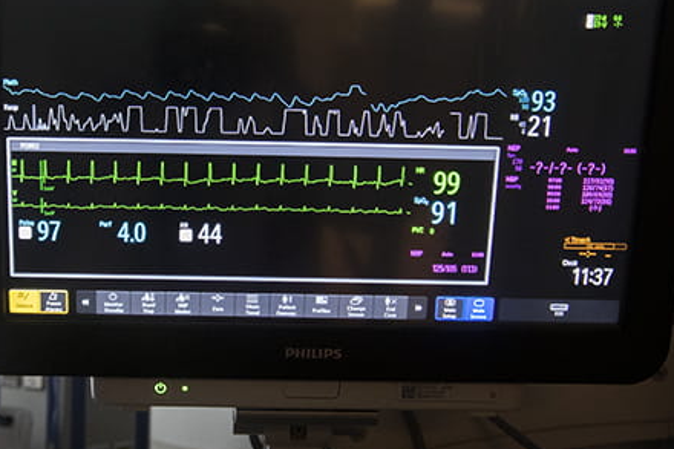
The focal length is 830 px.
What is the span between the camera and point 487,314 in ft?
2.49

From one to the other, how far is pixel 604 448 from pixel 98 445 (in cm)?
159

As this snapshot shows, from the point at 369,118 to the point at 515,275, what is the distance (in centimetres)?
19

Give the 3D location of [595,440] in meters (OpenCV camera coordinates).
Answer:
(0.26, 0.23, 0.92)

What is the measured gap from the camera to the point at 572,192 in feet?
2.53

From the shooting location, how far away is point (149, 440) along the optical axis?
8.50ft

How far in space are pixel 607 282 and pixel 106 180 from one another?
45 cm

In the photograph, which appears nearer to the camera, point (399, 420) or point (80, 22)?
point (80, 22)

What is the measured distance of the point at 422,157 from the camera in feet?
2.45

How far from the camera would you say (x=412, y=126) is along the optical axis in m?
0.74

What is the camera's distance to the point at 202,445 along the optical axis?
105 inches

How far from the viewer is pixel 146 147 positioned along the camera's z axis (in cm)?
70

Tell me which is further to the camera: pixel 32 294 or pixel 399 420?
pixel 399 420

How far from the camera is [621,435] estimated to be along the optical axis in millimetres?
944

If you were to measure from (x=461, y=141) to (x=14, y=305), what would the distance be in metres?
0.41

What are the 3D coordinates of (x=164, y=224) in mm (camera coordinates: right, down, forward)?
(-151, 0, 714)

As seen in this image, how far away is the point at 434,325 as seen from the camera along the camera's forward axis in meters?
0.75

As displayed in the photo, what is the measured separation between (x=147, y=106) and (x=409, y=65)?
0.22 m

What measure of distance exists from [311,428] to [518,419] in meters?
0.23

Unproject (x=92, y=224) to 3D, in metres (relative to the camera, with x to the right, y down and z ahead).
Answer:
(-0.21, 0.00, 0.70)
